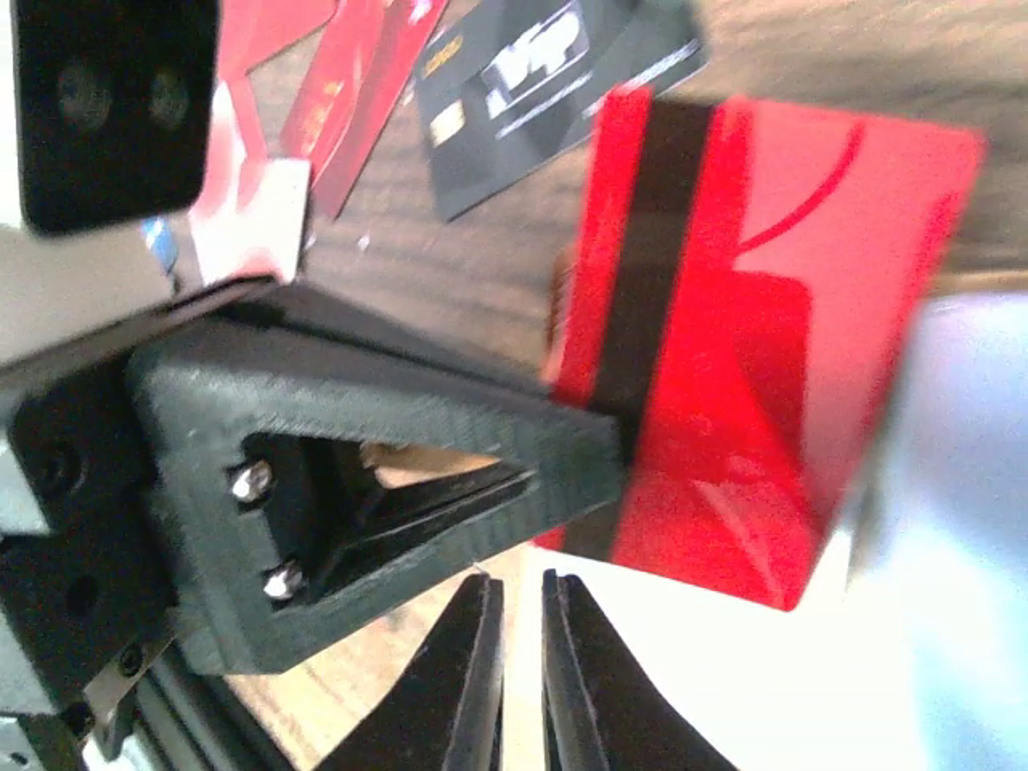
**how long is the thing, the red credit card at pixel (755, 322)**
~0.085 meters

